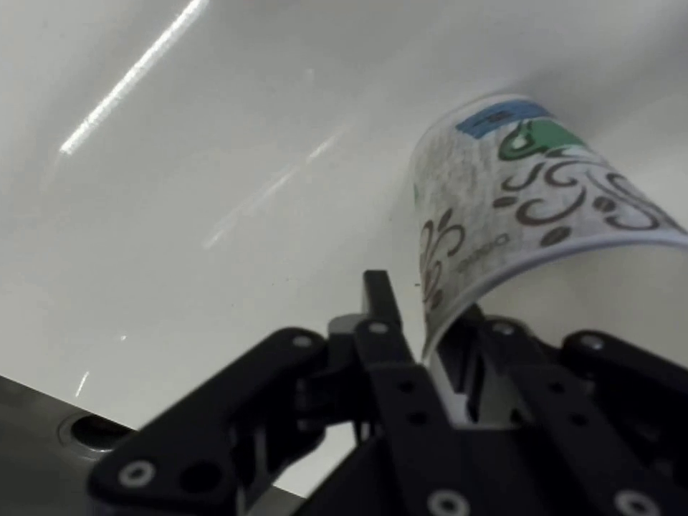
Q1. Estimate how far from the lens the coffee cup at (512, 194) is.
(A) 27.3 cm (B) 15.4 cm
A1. B

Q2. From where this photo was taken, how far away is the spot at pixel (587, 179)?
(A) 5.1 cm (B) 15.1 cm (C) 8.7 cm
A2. B

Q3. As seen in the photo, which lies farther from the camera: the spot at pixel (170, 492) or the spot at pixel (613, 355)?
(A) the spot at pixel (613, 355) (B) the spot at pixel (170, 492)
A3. A

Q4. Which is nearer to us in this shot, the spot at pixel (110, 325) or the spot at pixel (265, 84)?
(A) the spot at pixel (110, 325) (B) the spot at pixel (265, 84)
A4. B

